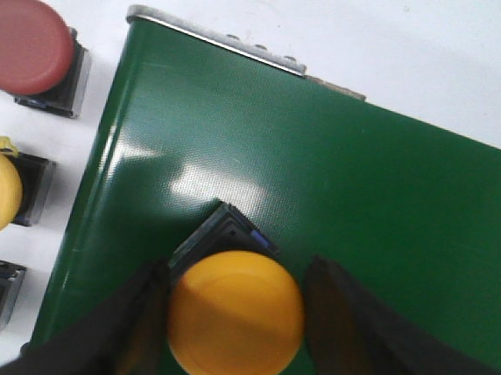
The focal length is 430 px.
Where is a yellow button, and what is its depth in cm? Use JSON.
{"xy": [235, 310], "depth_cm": 12.0}
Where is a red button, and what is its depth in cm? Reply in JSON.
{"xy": [19, 41], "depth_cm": 16.8}
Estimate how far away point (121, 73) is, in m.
0.184
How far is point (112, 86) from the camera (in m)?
0.186
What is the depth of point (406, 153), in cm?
20.7
